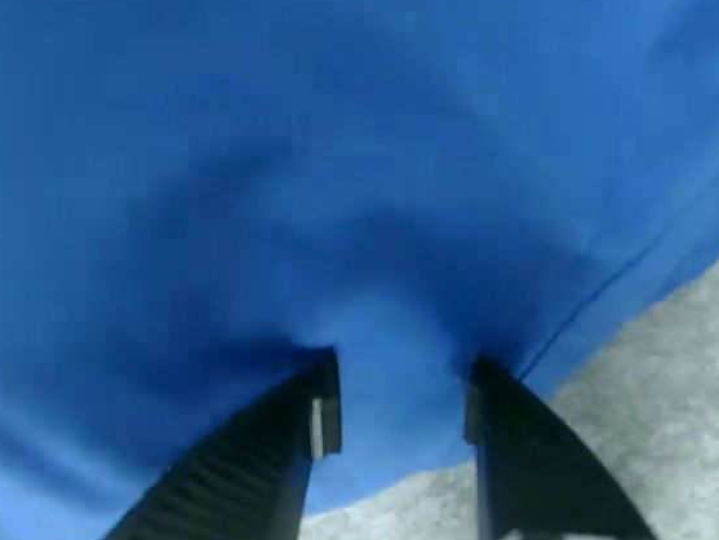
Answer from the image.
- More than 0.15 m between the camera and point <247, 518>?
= No.
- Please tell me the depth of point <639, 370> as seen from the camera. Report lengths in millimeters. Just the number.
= 153
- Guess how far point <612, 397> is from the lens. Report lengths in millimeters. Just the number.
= 157
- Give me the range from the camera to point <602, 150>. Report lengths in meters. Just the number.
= 0.118
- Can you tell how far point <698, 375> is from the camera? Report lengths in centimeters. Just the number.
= 15.5
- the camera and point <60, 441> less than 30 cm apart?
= Yes.
